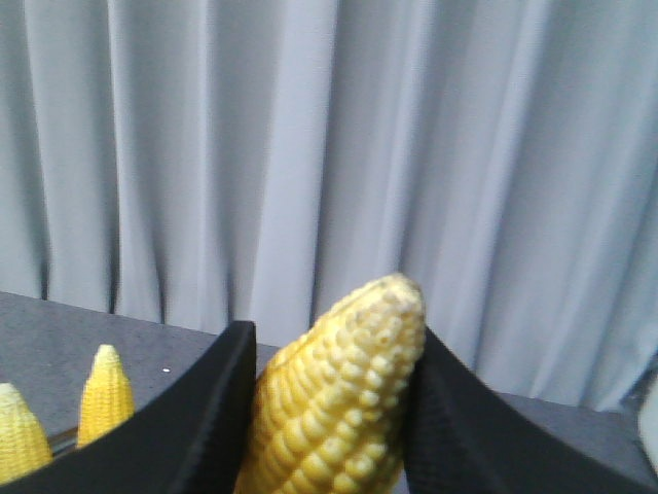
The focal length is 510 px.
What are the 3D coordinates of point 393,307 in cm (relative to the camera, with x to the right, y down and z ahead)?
(1.2, 1.4, 9.8)

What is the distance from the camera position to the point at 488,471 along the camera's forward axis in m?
0.064

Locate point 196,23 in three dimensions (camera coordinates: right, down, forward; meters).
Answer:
(-0.176, -0.282, 0.688)

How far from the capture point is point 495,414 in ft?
0.261

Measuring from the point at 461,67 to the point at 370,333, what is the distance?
1.981ft

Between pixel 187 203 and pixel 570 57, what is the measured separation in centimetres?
54.7

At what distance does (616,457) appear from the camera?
2.203 feet

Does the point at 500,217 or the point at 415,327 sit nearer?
the point at 415,327

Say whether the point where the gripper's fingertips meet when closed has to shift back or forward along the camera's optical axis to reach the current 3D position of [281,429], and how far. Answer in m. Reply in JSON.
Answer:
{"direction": "back", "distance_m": 0.018}

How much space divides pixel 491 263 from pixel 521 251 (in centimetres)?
4.2

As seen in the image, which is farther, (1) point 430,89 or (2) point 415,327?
(1) point 430,89

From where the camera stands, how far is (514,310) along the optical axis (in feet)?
2.402

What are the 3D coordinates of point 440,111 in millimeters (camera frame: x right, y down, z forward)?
(143, -155, 654)

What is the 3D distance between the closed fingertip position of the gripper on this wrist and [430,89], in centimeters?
57.1

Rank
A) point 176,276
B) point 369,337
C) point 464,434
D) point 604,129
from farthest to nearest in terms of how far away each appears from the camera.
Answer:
point 176,276, point 604,129, point 369,337, point 464,434

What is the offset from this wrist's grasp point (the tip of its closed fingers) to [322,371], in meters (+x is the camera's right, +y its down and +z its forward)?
(-0.001, -0.003, -0.020)

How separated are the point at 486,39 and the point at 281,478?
627 millimetres

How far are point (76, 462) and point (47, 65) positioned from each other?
0.777 meters

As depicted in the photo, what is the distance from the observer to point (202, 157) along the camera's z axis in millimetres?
715

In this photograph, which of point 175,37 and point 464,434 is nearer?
point 464,434

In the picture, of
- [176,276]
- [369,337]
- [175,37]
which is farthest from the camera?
[176,276]

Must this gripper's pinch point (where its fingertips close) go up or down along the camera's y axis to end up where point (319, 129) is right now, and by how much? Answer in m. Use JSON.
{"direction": "up", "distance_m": 0.166}

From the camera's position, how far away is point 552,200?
66.5cm

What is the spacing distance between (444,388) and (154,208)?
752 millimetres

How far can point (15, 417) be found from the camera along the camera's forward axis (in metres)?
0.377

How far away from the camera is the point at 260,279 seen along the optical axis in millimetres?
787

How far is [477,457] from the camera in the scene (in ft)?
0.221
